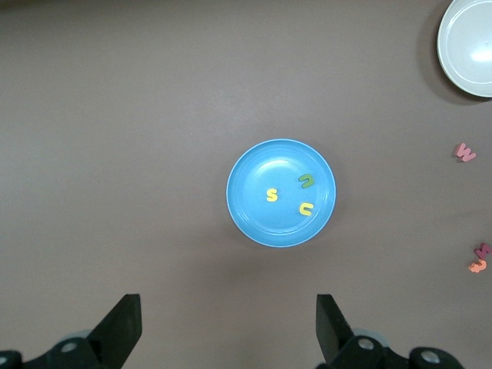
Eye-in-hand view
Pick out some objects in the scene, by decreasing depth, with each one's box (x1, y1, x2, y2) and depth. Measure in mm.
1. blue plate: [226, 139, 336, 248]; 554 mm
2. yellow letter: [299, 202, 314, 216]; 553 mm
3. yellow letter: [267, 188, 278, 202]; 551 mm
4. white plate: [437, 0, 492, 97]; 523 mm

